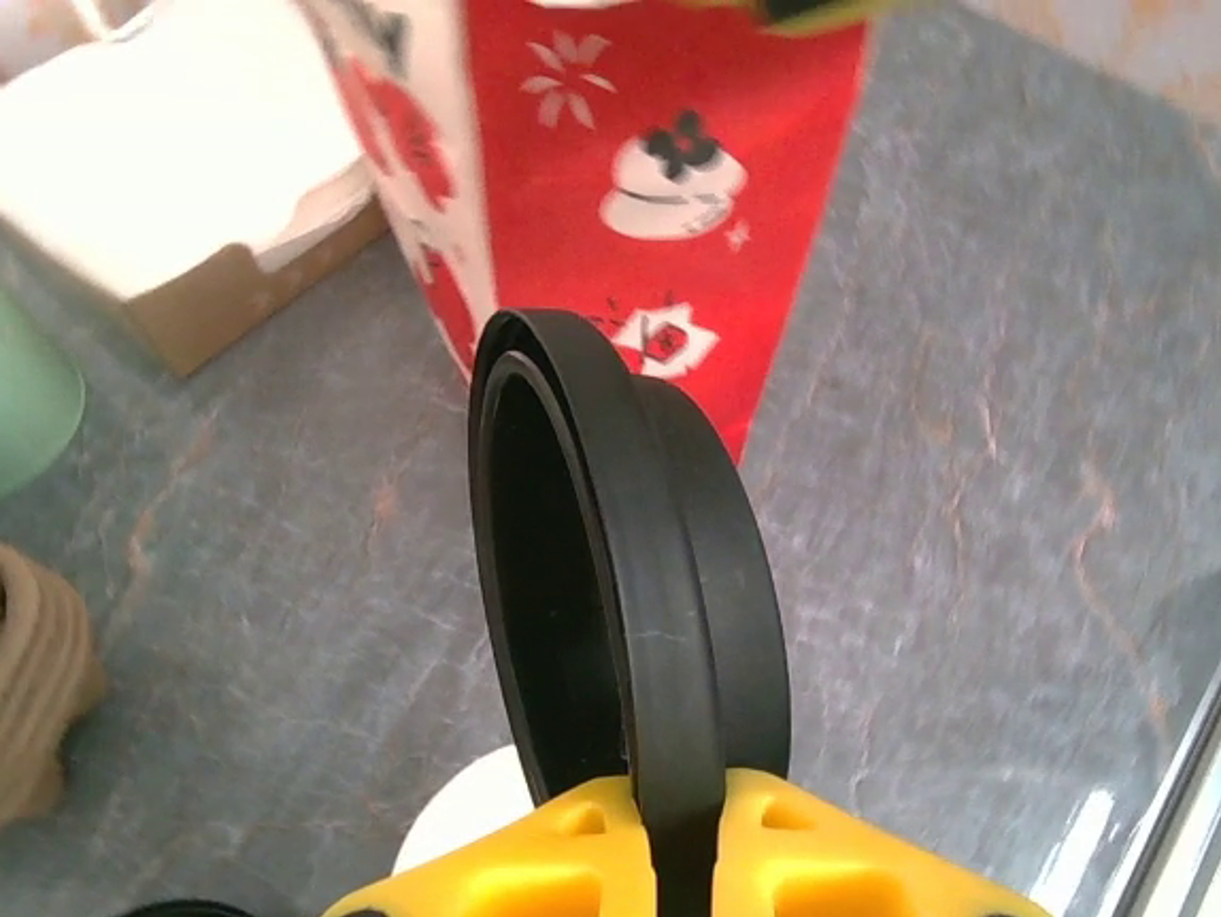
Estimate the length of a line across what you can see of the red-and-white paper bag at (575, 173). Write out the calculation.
True span ≈ 15.4 cm
Opposite edges: (347, 104), (808, 245)
Apparent span = √((808 - 347)² + (245 - 104)²) = 482 px
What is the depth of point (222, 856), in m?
0.329
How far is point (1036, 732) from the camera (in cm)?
37.0
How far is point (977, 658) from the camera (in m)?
0.384
